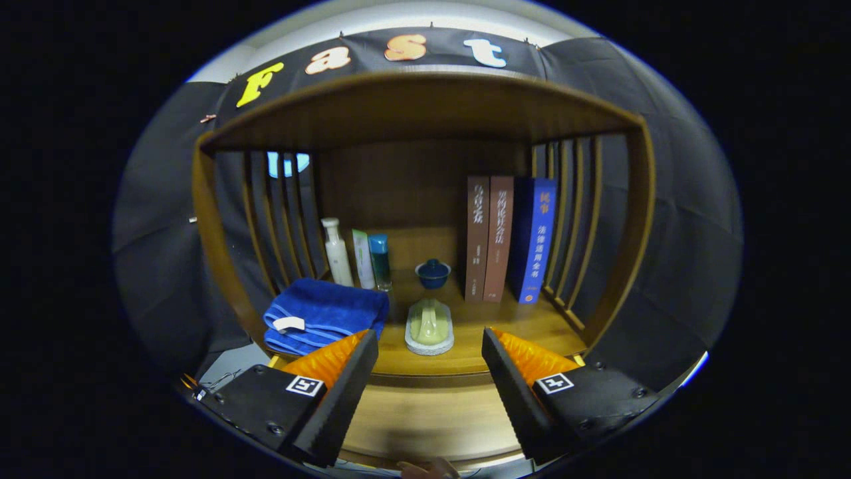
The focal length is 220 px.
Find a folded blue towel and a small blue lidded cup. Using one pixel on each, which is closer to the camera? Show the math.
Folded blue towel: at (326, 313), depth ≈ 29.1 cm
Small blue lidded cup: at (433, 273), depth ≈ 44.0 cm
Depths: 29.1 < 44.0
Closer to the camera: folded blue towel
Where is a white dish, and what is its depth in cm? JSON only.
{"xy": [429, 327], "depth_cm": 28.3}
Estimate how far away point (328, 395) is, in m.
0.06
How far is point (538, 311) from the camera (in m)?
0.35
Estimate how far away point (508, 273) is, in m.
0.46
